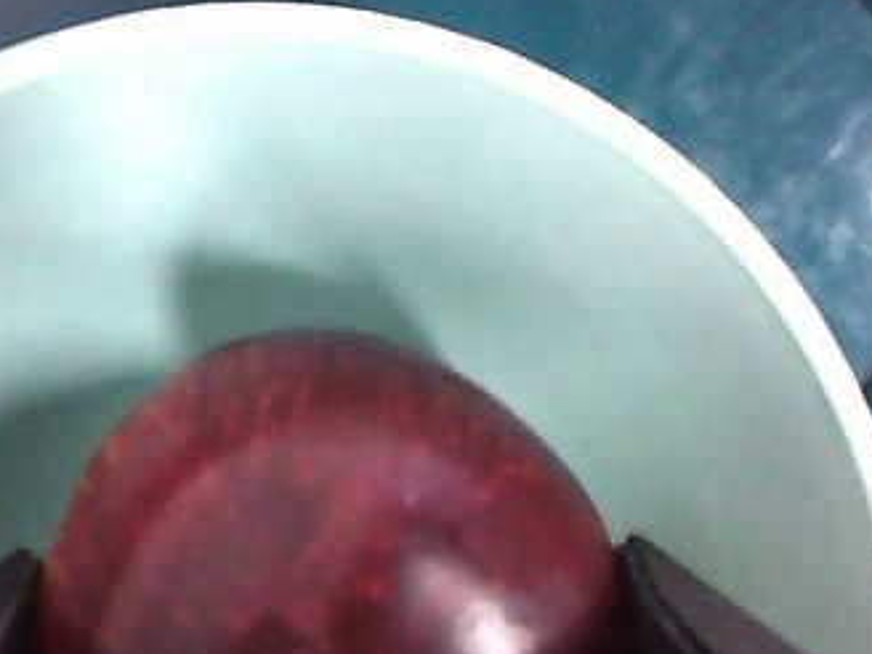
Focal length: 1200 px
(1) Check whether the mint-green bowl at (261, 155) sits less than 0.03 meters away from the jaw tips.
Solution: no
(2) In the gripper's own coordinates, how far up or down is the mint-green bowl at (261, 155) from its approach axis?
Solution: up by 0.037 meters
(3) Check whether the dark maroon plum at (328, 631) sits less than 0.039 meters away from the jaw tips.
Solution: yes
